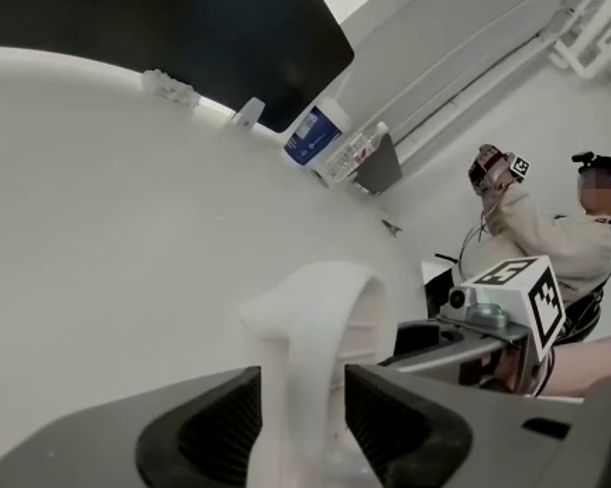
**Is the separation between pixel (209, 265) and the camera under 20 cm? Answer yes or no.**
Yes.

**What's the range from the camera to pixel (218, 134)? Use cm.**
Approximately 28.6 cm.

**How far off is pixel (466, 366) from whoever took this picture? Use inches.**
Close to 4.1 in.

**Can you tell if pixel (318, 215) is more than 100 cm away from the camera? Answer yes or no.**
No.

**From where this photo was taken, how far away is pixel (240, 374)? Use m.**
It's 0.081 m away.

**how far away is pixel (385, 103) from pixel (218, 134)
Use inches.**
My estimate is 30.5 in.

